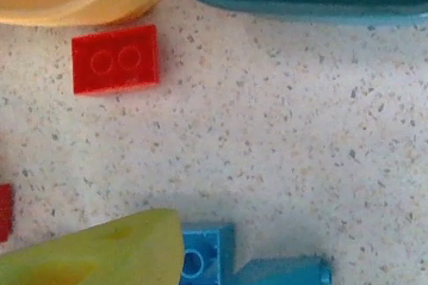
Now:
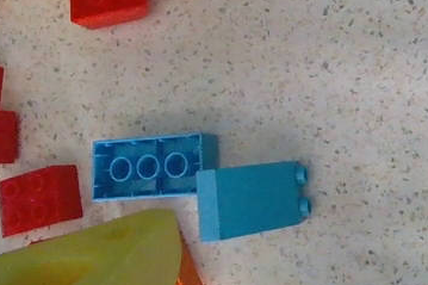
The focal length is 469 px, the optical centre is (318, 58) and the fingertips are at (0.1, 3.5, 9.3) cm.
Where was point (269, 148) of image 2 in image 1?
[289, 240]
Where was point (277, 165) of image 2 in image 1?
[300, 267]
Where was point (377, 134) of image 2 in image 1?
[406, 232]
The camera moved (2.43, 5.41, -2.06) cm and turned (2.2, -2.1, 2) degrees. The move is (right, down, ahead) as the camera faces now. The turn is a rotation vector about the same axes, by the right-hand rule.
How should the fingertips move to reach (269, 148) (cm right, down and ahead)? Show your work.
In image 1: (289, 240)
Lens distortion: small
Corrected for the turn = (289, 240) rotated by (-2.2, 2.1, -2) degrees = (313, 261)
Parallax in y = 261 − 148 = 113 px
Pixels from centre = 261 − 58 = 203 px
Depth = (focal length × move down − pixels from centre × move ahead) / parallax = (469 × 5.41 − 203 × (-2.06)) / 113 = (2537.29 − (-418.18)) / 113 = 2955.47 / 113 = 26.2 cm
Right of the camera = (x − centre x) × depth / focal length = (269 − 318) × 26.2 / 469 = -2.7 cm
Down from the camera = (y − centre y) × depth / focal length = (148 − 58) × 26.2 / 469 = 5.0 cm
Offset = (right, down, depth) − fingertips = (-2.7, 5.0, 26.2) − (0.1, 3.5, 9.3) = (-2.8, 1.5, 16.9) cm
Between the fingers? no
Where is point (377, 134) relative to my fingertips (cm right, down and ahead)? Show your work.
In image 1: (406, 232)
Lens distortion: small
Corrected for the turn = (406, 232) rotated by (-2.2, 2.1, -2) degrees = (432, 251)
Parallax in y = 251 − 134 = 117 px
Pixels from centre = 251 − 58 = 193 px
Depth = (focal length × move down − pixels from centre × move ahead) / parallax = (469 × 5.41 − 193 × (-2.06)) / 117 = (2537.29 − (-397.58)) / 117 = 2934.87 / 117 = 25.1 cm
Right of the camera = (x − centre x) × depth / focal length = (377 − 318) × 25.1 / 469 = 3.2 cm
Down from the camera = (y − centre y) × depth / focal length = (134 − 58) × 25.1 / 469 = 4.1 cm
Offset = (right, down, depth) − fingertips = (3.2, 4.1, 25.1) − (0.1, 3.5, 9.3) = (3.1, 0.6, 15.8) cm
Between the fingers? no
